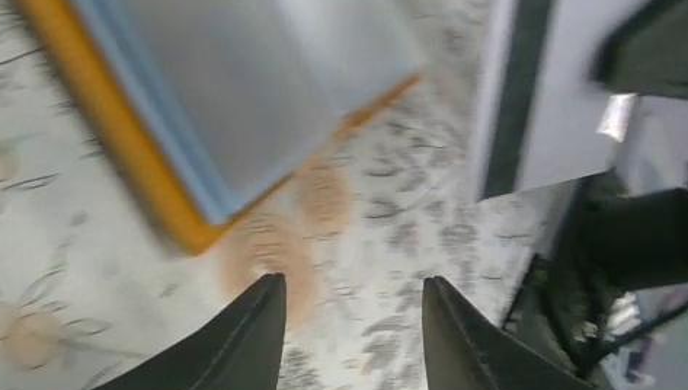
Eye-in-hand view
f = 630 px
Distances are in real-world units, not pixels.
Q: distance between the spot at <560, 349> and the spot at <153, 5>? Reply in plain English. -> In the real scene, the spot at <560, 349> and the spot at <153, 5> are separated by 28.8 cm, point to point.
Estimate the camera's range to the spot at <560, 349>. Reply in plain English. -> The camera depth at the spot at <560, 349> is 35.4 cm.
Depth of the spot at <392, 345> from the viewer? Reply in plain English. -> Looking through the camera, the spot at <392, 345> is about 24.6 cm away.
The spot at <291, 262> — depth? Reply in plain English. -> The spot at <291, 262> lies at roughly 21.6 cm from the camera.
